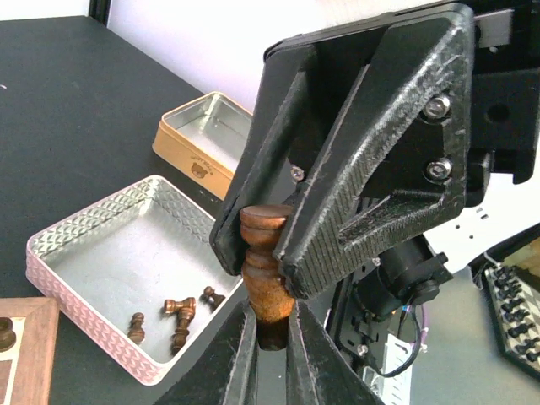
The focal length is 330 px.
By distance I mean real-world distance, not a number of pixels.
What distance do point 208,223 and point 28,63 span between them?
403 millimetres

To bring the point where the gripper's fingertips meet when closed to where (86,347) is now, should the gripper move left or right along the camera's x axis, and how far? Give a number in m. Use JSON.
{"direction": "left", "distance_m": 0.169}

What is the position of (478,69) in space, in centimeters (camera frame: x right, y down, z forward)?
(6.9, -4.5, 10.8)

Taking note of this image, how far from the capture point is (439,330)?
537 mm

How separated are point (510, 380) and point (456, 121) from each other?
2.076 feet

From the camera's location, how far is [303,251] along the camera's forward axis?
0.238ft

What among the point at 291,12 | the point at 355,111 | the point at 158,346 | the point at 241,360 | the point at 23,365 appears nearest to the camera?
the point at 241,360

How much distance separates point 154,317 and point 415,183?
312 mm

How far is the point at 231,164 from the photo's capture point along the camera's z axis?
22.88 inches

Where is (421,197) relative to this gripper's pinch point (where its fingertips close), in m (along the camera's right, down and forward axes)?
(0.049, -0.035, 0.014)

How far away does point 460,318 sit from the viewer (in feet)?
1.913

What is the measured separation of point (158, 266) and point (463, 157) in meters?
0.350

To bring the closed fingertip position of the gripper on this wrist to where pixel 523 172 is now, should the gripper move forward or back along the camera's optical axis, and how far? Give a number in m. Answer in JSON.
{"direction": "forward", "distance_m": 0.021}

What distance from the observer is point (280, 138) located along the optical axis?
0.099m

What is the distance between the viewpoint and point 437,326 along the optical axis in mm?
543

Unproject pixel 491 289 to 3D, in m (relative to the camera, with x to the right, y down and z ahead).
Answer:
(0.440, 0.170, 0.653)

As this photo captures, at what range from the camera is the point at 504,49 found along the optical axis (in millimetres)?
101

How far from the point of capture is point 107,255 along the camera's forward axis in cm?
36.3

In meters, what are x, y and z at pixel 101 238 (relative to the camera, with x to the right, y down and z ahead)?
(-0.192, 0.038, 0.374)

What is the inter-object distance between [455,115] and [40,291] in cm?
36.3

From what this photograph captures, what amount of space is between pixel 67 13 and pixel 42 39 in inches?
6.10

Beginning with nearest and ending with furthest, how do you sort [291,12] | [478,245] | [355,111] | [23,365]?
[355,111] < [23,365] < [478,245] < [291,12]

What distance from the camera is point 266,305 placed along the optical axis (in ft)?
0.268

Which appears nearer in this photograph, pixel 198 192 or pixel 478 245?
pixel 478 245

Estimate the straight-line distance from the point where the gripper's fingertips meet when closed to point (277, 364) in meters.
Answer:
0.314

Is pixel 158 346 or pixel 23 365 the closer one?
pixel 23 365

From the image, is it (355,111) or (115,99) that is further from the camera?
(115,99)
